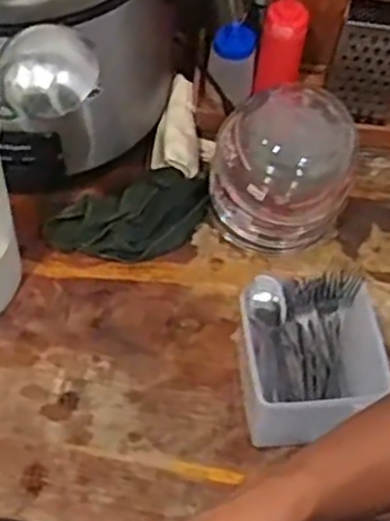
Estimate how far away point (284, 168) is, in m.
0.92
